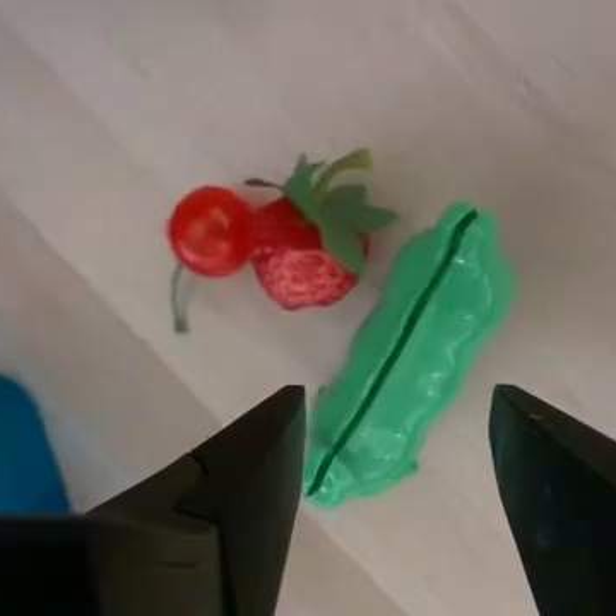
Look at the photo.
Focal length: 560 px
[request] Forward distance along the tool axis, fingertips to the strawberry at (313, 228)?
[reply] 1.4 in
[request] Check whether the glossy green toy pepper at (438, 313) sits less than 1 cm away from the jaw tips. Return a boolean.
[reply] False
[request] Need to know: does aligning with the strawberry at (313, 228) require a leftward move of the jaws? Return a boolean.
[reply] True
